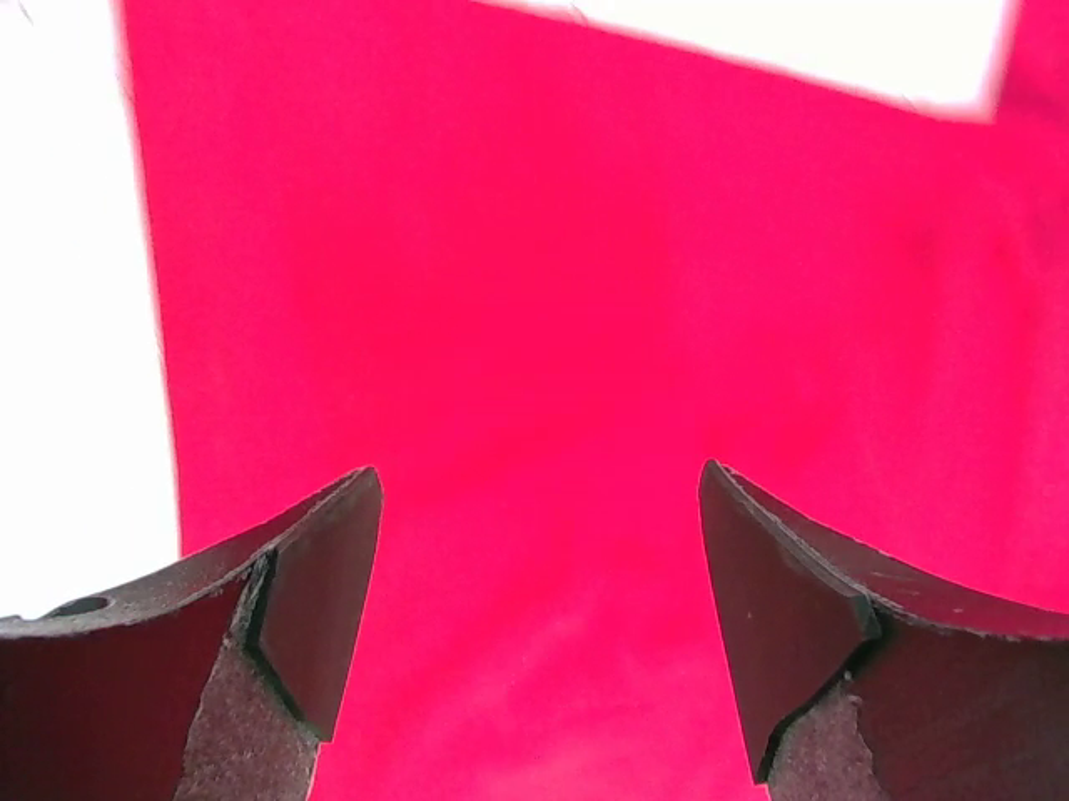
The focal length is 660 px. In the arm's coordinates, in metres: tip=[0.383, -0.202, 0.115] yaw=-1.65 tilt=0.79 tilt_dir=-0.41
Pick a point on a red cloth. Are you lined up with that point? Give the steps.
Red cloth: pixel (531, 266)
Where the gripper would land if lowered vertically: (456, 418)
Error right in the picture ≈ 0.029 m
Error up in the picture ≈ 0.056 m
Picture right, in the arm's axes = (cos(yaw), sin(yaw)) = (cos(-1.65), sin(-1.65)) = (-0.079, -0.997)
Picture up, in the arm's axes = (-sin(yaw), cos(yaw)) = (0.997, -0.079)
Move = error right × picture right + error up × picture up = 0.029 × (-0.079, -0.997) + 0.056 × (0.997, -0.079) = (0.054, -0.033) m
Target = tip + move = (0.383, -0.202) + (0.054, -0.033) = (0.437, -0.235) m
Length of the move = √(0.054² + (-0.033)²) = 0.063 m
Lined up (within 0.02 m)? 0.063 ≥ 0.02, so no
